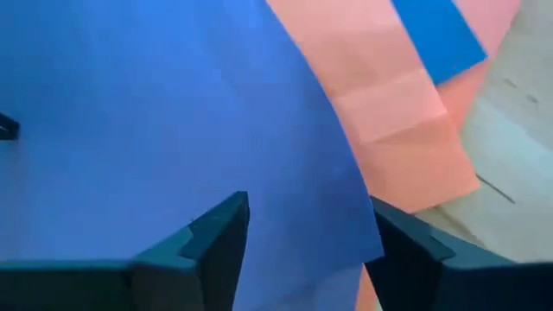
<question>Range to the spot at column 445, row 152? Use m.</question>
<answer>0.108 m</answer>
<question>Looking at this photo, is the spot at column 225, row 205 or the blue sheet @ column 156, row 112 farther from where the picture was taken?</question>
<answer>The blue sheet @ column 156, row 112</answer>
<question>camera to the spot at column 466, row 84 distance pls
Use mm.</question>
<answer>105 mm</answer>
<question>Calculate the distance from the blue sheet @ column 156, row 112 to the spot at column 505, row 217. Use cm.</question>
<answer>16.3 cm</answer>
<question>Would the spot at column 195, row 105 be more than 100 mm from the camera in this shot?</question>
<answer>Yep</answer>
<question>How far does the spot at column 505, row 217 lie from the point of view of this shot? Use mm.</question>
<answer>102 mm</answer>
